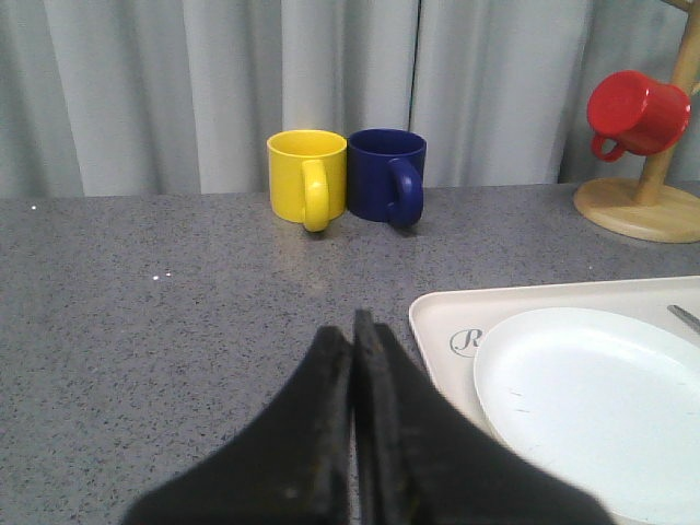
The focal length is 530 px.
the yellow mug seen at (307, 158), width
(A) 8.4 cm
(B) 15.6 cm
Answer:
(A)
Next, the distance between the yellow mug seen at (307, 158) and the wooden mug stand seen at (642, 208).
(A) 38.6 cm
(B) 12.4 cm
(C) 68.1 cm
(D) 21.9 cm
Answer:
(A)
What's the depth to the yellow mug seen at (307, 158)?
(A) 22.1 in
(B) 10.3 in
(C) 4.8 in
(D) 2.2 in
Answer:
(A)
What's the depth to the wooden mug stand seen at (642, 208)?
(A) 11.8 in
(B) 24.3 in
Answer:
(B)
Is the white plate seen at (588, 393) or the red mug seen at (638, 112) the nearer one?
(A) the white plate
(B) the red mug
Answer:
(A)
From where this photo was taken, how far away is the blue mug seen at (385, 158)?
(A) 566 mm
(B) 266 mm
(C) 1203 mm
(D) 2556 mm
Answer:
(A)
